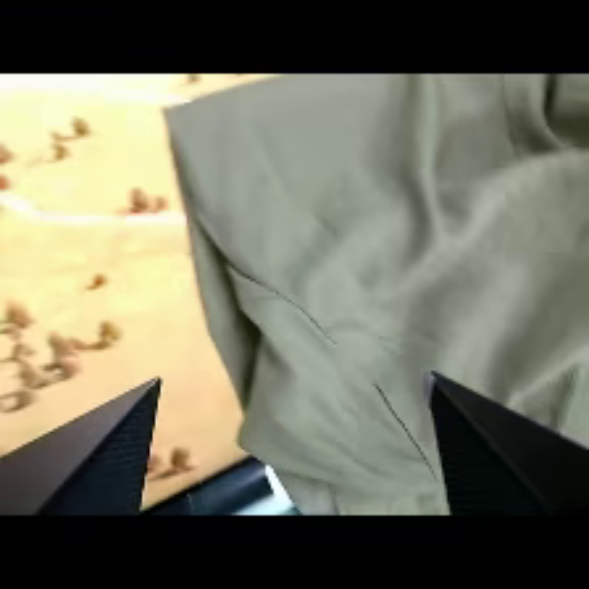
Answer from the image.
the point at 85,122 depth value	32.9 cm
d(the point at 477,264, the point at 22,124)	27.6 cm
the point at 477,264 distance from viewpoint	39.9 cm
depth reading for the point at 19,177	32.6 cm
